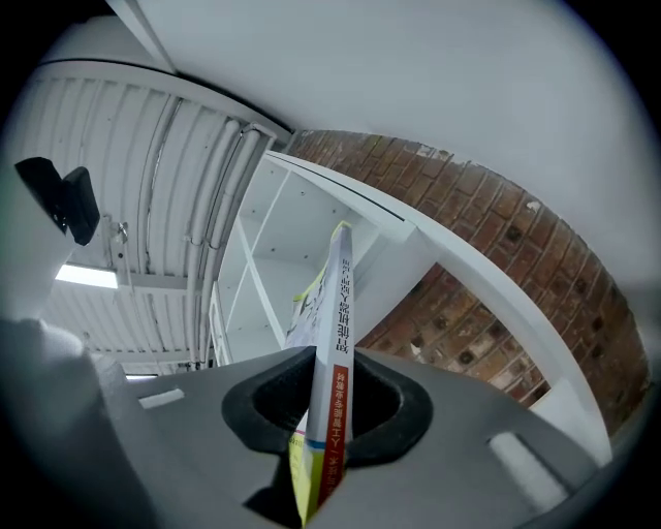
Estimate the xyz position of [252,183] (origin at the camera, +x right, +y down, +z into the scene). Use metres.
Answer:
(-0.280, -0.297, 0.486)

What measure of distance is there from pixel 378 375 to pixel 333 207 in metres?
0.359

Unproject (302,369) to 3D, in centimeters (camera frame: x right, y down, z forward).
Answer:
(-1.6, 5.6, 7.5)

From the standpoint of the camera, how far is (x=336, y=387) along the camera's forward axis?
66mm

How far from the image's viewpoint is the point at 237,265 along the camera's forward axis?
673mm

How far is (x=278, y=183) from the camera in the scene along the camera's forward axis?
52.6cm

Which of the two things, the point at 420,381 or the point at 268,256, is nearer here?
the point at 420,381

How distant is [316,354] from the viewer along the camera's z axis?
8.5 centimetres

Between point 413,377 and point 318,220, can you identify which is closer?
point 413,377

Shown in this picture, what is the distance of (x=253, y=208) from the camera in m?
0.542

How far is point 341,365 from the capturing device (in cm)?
7.5

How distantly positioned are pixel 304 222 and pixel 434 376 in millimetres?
355

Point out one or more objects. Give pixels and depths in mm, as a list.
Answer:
- book (331,342): 82 mm

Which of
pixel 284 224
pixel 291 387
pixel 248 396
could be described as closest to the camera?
pixel 248 396

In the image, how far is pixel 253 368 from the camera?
6.0 cm

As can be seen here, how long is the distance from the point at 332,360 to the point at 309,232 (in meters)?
0.336

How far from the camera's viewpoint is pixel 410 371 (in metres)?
0.061

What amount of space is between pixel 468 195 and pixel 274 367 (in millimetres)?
481
